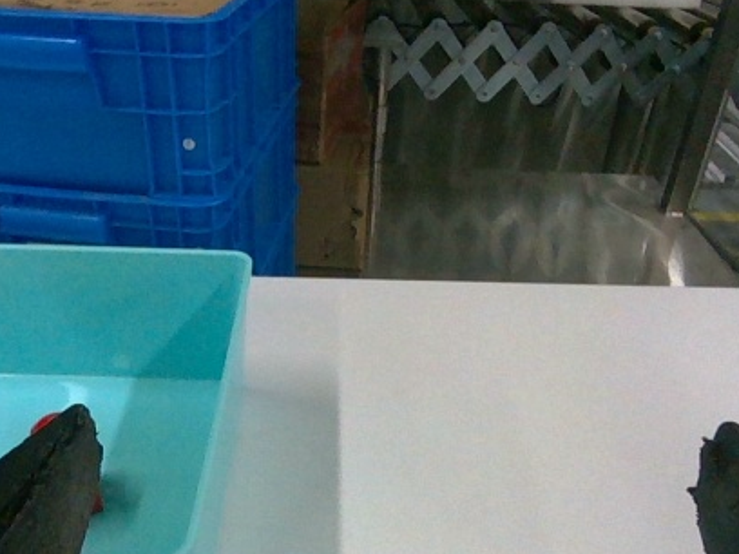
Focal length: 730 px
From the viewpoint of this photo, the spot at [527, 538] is 41.4 cm away.
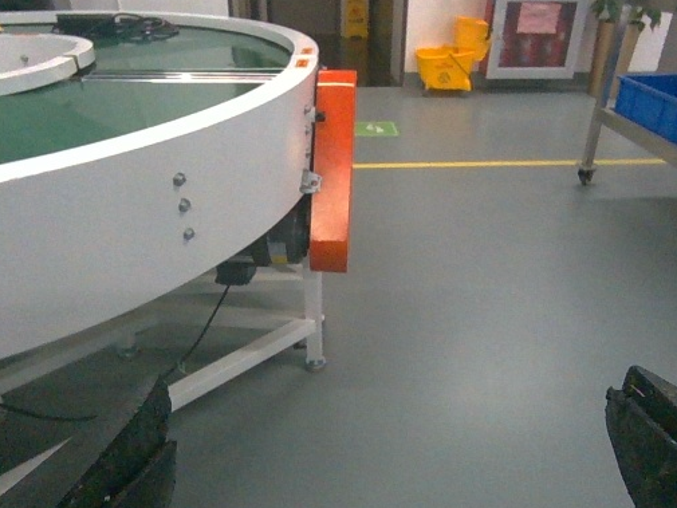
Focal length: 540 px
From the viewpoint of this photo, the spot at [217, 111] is 86.6 cm away.
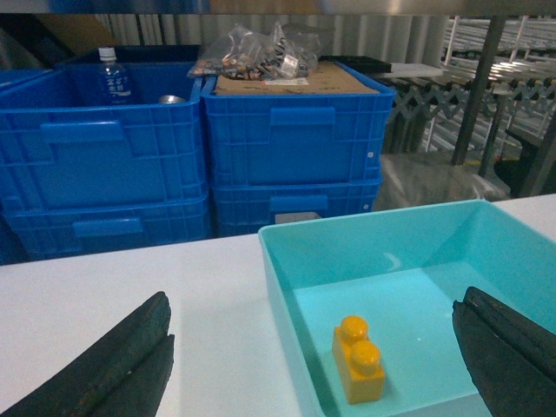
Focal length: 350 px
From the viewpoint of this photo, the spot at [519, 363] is 7.6 cm away.
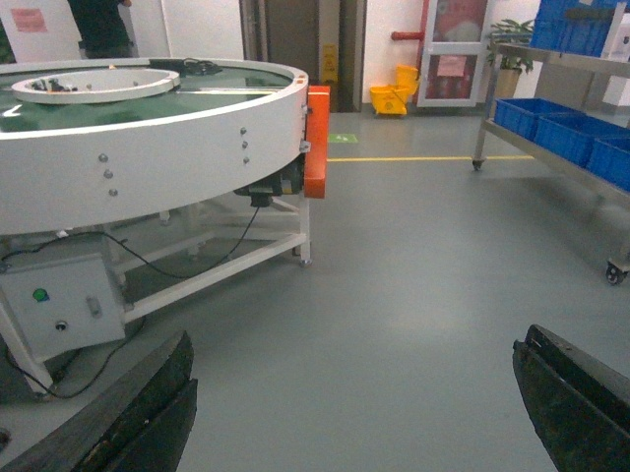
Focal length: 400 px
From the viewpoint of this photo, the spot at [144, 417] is 7.7 cm away.
